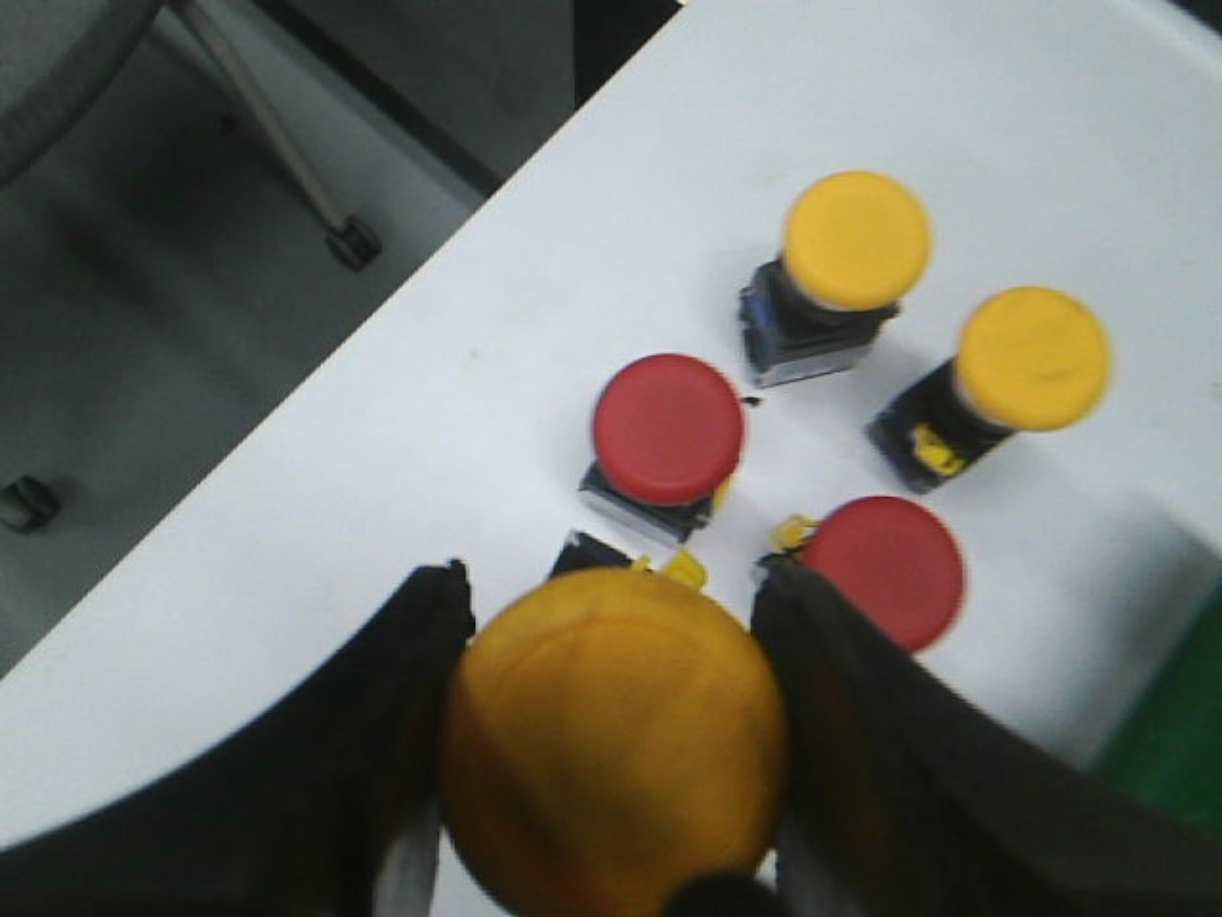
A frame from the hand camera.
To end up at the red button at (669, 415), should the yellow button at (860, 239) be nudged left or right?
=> left
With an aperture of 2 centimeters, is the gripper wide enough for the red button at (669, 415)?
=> no
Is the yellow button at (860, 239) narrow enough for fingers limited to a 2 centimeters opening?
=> no
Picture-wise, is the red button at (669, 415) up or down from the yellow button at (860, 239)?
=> down
